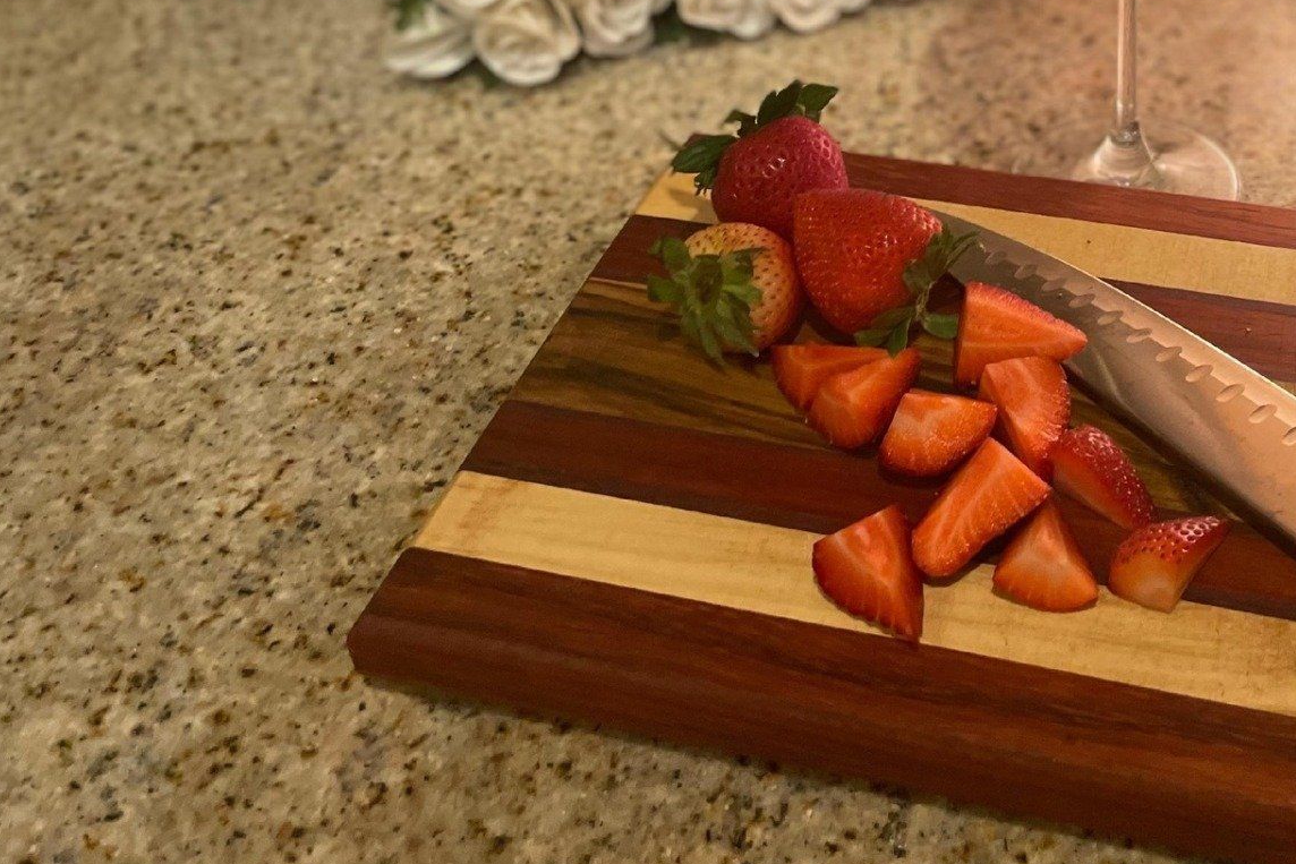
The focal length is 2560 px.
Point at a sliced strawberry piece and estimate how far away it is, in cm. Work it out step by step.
Location: (974, 510)
Opposite edges: (920, 569), (1019, 462)
Size in the image = √((1019 - 920)² + (569 - 462)²) = 146 px
True size ≈ 3.0 cm
Distance from the camera = focal length · true size / size in the image = 2560 · 3.0 / 146 = 52.6 cm
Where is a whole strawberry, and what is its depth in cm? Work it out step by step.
Location: (870, 262)
Opposite edges: (799, 197), (955, 332)
Size in the image = √((955 - 799)² + (332 - 197)²) = 206 px
True size ≈ 4.7 cm
Distance from the camera = focal length · true size / size in the image = 2560 · 4.7 / 206 = 58.4 cm
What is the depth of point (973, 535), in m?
0.53
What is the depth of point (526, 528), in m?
0.54
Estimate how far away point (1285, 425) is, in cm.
54.5
